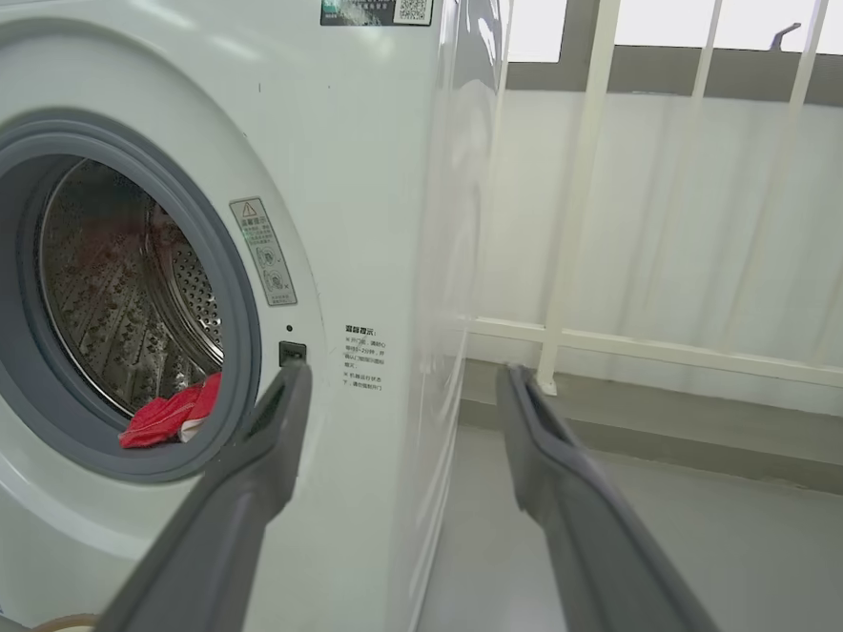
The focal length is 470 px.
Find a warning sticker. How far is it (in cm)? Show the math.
Pixel: (250, 214)
Edge pixels: (244, 199), (285, 304)
Size in the image = sqrt((285 - 244)^2 + (304 - 199)^2) = 113 px
Actual size ≈ 8.3 cm
Distance from the camera = focal length * actual size / size in the image = 470 * 8.3 / 113 = 34.5 cm
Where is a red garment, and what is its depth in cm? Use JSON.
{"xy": [161, 417], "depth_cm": 50.2}
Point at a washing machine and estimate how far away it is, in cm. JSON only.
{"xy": [76, 183], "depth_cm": 51.1}
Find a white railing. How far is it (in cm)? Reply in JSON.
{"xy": [551, 336], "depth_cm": 113.8}
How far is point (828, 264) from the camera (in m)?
1.030
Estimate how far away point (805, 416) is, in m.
1.184
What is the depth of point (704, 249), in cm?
109.3
